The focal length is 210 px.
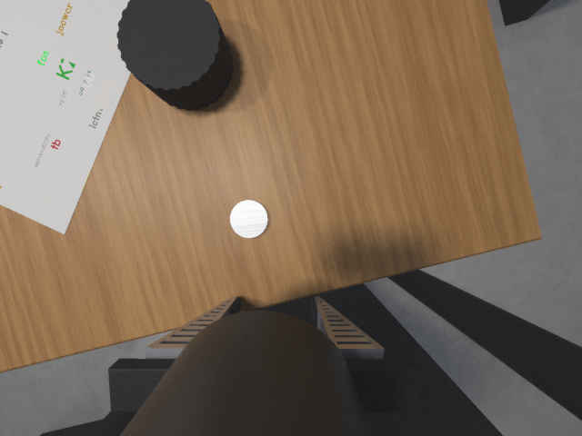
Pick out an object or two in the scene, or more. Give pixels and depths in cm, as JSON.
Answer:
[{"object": "coin", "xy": [248, 219], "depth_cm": 14.4}, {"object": "cap", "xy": [176, 51], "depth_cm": 11.9}]

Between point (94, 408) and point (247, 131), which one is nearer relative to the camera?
point (247, 131)

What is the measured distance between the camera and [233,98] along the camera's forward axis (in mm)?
143

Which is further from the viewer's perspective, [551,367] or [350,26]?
[551,367]

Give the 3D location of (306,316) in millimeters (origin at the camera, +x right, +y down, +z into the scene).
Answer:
(47, 291, 632)

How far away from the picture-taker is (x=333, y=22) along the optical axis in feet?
0.459

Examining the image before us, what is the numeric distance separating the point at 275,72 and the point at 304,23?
37 mm

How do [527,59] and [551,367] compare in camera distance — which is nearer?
[551,367]

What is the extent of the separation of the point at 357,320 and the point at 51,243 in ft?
1.886

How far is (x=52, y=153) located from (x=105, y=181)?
4.1cm

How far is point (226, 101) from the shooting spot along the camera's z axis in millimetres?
143

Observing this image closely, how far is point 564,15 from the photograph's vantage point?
3.114ft

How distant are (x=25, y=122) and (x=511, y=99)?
1.510 meters

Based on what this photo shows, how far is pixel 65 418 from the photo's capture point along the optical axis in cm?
108.0

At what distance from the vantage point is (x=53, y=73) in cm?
14.6

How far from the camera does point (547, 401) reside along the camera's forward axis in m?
1.008

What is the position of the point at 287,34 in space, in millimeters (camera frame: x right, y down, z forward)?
(-2, -120, 141)

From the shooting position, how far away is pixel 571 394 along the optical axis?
0.283m
